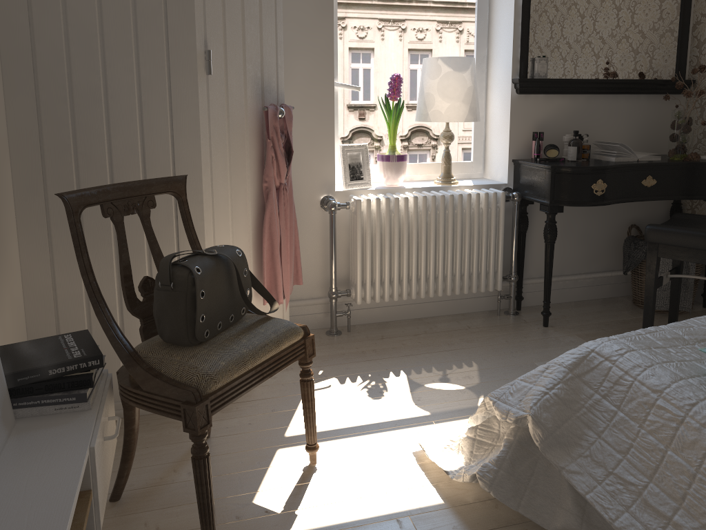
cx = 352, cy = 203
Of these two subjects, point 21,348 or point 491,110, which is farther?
point 491,110

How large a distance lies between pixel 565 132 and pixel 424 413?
1.80 m

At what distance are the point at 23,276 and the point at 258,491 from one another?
1.06m

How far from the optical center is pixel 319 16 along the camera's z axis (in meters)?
2.84

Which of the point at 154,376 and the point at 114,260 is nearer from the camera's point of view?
the point at 154,376

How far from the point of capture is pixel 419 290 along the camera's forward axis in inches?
120

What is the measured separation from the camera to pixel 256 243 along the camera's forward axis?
2.47m

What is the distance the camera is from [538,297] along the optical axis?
3398 mm

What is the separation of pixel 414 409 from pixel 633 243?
1735mm

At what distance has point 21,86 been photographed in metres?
1.96

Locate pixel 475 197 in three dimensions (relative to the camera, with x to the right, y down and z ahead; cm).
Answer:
(61, -3, 303)

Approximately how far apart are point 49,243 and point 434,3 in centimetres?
223

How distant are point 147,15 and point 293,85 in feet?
3.00

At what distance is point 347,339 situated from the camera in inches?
115

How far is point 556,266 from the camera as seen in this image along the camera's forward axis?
3.42 meters

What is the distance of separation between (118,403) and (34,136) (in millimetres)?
986

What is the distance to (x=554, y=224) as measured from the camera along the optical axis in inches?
118

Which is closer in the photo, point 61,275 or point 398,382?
point 61,275

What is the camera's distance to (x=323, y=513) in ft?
5.54

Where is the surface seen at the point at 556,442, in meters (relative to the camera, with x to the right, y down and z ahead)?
(0.50, 0.59, 1.49)

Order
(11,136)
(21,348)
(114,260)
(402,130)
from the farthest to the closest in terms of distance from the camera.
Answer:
(402,130) → (114,260) → (11,136) → (21,348)

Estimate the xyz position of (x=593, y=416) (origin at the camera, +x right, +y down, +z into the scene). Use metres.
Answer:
(0.59, 0.52, 1.50)

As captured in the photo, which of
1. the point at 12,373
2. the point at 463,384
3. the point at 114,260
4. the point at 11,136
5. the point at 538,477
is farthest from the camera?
the point at 463,384
